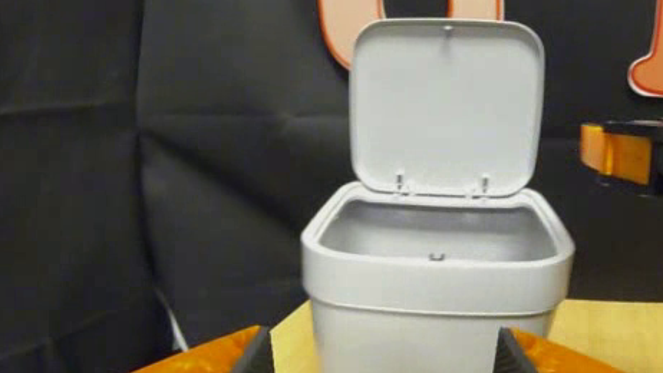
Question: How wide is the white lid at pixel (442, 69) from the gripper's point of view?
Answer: 22.9 cm or so.

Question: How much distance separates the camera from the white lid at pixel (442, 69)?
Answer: 52.7 cm from the camera.

